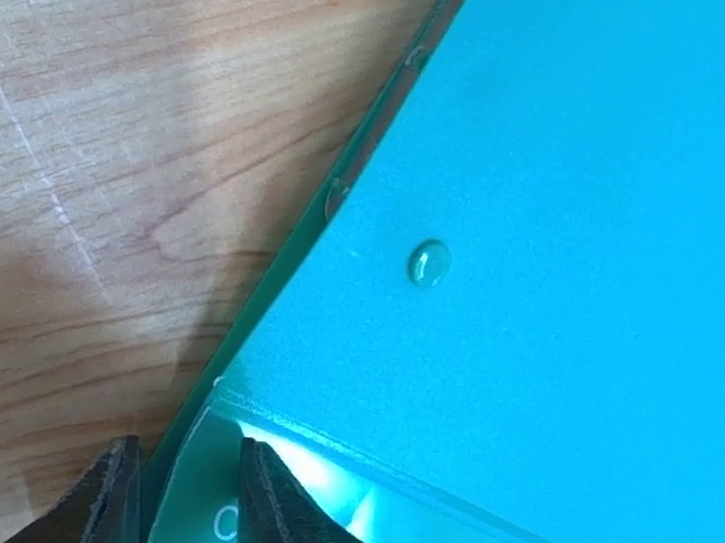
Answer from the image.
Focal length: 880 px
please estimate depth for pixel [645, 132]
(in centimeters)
It's 18.4 cm away.

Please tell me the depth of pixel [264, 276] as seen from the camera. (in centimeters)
It's about 14.9 cm away.

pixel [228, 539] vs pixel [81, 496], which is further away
Pixel [228, 539] is the more distant one.

